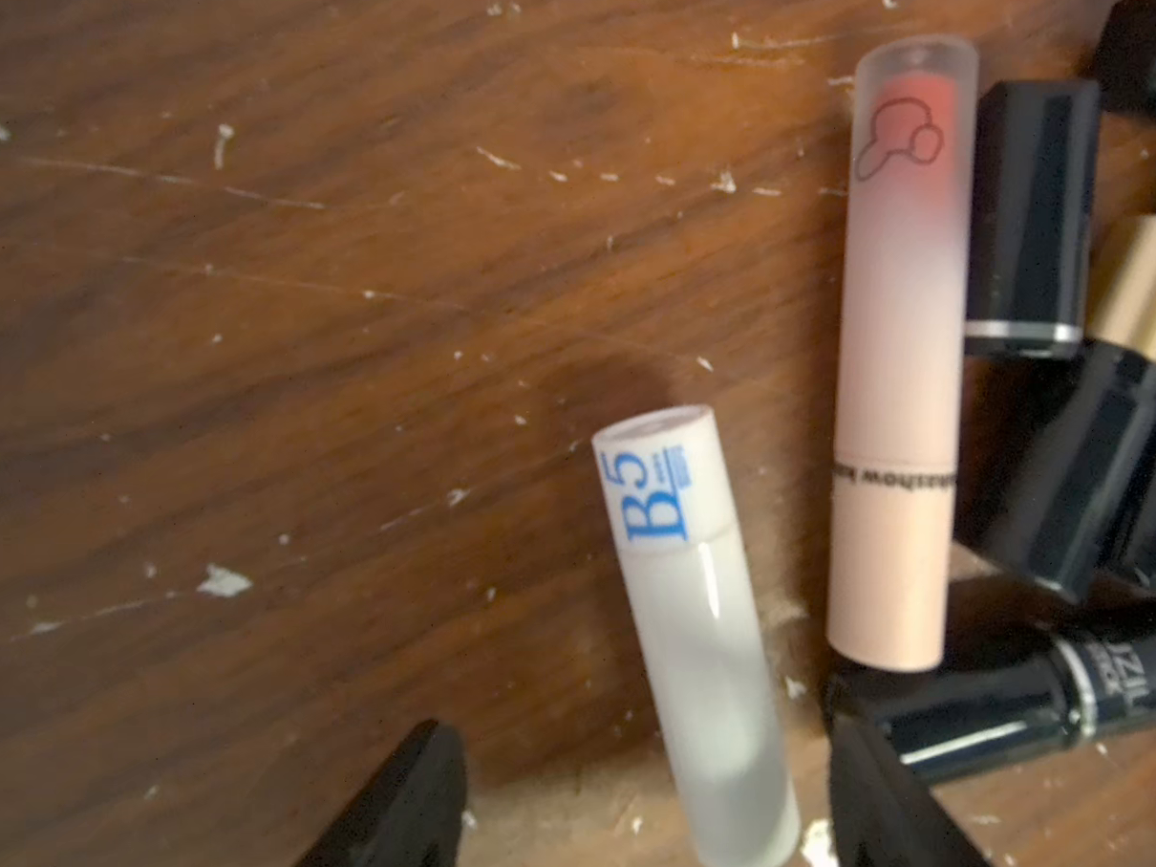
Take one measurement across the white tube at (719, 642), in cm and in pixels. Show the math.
Actual size ≈ 1.8 cm
Opposite edges: (644, 659), (761, 633)
Size in pixels = √((761 - 644)² + (659 - 633)²) = 120 px
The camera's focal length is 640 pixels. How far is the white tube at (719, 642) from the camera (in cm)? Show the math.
Depth = focal length × actual size / size in pixels = 640 × 1.8 / 120 = 9.6 cm
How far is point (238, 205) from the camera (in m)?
0.096
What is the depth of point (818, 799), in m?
0.120
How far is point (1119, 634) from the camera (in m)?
0.116
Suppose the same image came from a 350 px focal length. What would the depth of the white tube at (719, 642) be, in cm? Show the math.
Depth = focal length × actual size / size in pixels = 350 × 1.8 / 120 = 5.2 cm
